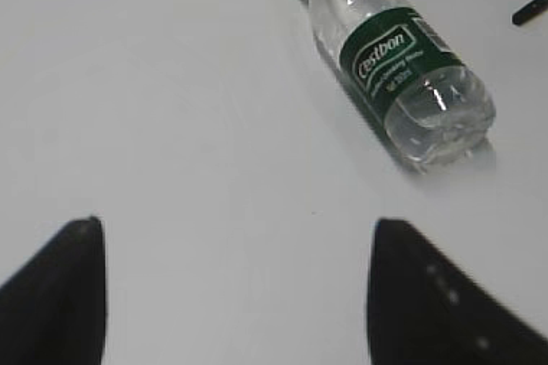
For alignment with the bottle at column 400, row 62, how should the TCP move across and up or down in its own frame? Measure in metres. right by 0.099 m / down by 0.062 m
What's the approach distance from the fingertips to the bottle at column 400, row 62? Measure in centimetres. 28.1 cm
